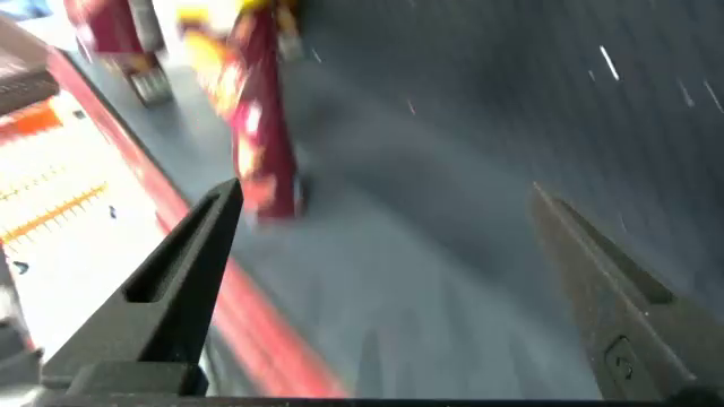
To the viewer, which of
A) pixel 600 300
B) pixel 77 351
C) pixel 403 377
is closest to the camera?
pixel 77 351

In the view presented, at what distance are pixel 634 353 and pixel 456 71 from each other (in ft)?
1.13

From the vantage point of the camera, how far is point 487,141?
391 mm

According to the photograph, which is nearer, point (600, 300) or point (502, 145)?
point (600, 300)

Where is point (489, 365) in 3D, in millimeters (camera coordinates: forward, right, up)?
(265, 90, -116)

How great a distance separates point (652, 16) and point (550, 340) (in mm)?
238

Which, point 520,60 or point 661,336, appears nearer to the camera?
point 661,336

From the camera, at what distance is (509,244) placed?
0.34 m

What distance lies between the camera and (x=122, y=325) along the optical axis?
70 mm

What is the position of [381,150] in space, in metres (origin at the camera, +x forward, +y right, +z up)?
(0.422, 0.021, 0.061)

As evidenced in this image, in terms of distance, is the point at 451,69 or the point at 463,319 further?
the point at 451,69

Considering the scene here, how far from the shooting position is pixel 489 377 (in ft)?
0.85

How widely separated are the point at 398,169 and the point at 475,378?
0.22 meters

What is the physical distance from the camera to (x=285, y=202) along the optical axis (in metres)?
0.35

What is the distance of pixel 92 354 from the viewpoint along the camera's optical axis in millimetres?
65

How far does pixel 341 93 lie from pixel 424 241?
0.26 metres

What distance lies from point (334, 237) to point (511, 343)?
16.8cm

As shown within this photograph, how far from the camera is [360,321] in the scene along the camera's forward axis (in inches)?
11.28

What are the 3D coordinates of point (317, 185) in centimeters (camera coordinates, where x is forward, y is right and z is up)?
(38.6, -4.8, 1.9)

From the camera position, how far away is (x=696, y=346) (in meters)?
0.07

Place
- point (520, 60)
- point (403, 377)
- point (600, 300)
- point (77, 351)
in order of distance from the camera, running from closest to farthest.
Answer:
point (77, 351) < point (600, 300) < point (403, 377) < point (520, 60)

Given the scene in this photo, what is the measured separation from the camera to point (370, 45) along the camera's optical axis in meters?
0.43
